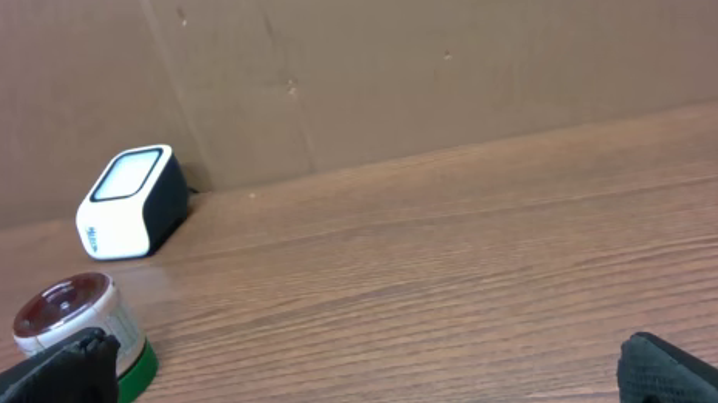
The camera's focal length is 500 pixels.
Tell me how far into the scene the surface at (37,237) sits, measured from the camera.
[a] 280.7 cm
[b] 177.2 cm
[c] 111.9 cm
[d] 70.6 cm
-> [d]
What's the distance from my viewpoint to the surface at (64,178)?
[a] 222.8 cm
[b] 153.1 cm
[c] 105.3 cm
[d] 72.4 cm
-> [d]
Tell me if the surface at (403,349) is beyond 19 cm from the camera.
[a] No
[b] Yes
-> [b]
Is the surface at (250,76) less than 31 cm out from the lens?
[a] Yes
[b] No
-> [b]
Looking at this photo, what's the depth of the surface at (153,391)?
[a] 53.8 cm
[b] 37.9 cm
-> [b]
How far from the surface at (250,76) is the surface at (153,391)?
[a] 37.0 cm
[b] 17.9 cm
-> [a]
